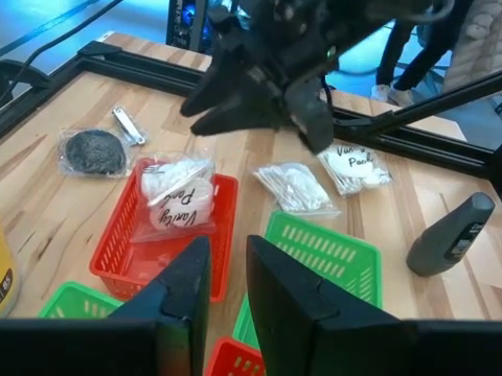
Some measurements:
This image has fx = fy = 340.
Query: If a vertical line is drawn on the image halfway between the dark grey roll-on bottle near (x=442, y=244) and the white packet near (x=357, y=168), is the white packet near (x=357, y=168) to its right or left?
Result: left
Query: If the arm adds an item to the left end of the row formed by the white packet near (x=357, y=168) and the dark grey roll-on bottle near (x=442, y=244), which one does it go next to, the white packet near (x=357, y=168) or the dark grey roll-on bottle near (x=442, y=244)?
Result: the white packet
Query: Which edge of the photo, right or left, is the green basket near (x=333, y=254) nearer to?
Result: right
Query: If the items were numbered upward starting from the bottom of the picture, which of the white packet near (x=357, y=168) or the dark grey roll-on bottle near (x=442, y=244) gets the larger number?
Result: the white packet
